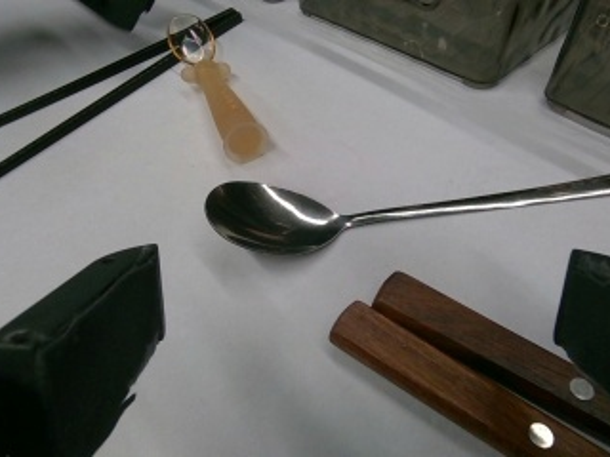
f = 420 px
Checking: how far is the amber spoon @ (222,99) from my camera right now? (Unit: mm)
roughly 205mm
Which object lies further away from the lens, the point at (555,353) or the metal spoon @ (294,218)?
the metal spoon @ (294,218)
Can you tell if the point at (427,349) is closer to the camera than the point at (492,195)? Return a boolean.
true
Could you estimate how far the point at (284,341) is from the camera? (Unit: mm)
roughly 136mm
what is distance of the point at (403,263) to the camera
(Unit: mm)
roughly 148mm
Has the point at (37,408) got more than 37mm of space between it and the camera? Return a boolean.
true
